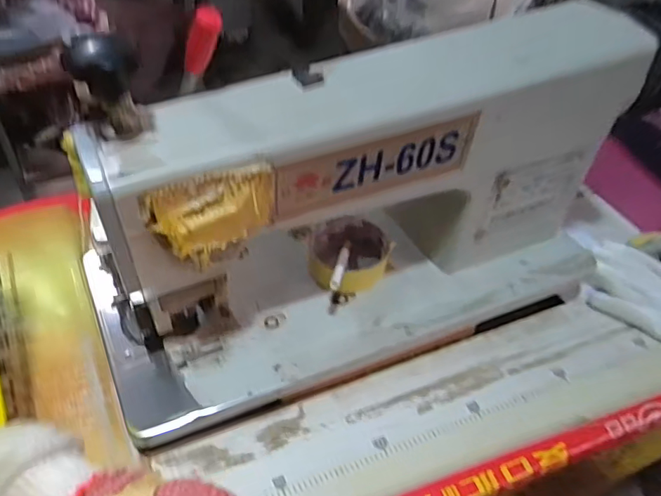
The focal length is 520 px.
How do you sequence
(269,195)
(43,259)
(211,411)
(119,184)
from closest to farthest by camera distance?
(119,184) < (269,195) < (211,411) < (43,259)

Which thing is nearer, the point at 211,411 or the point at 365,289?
the point at 211,411

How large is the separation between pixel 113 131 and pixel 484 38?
0.321 metres

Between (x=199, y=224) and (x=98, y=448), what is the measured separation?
0.226 metres

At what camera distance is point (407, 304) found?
1.733 ft

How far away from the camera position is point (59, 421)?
0.420 meters

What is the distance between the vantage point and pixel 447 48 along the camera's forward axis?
479mm

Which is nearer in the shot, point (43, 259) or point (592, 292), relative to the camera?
point (43, 259)

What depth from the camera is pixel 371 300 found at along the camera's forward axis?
0.525 meters

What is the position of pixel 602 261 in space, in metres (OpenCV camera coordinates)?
(0.285, 0.020, 0.608)

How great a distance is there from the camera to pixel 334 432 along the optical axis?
18.63 inches

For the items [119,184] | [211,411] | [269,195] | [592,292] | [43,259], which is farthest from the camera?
[592,292]

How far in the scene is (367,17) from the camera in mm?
1450

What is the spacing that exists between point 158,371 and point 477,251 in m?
0.333

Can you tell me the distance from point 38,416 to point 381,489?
12.47 inches

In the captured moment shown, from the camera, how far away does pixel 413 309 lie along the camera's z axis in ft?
1.693

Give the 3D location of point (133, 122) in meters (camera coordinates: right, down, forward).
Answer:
(-0.133, -0.083, 0.345)

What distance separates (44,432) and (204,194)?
192mm

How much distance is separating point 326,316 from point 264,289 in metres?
0.070

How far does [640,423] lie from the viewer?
0.512 m

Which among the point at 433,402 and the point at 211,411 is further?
the point at 433,402

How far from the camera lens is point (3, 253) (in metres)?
0.554

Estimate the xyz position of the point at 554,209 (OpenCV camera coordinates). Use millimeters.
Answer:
(226, -35, 587)
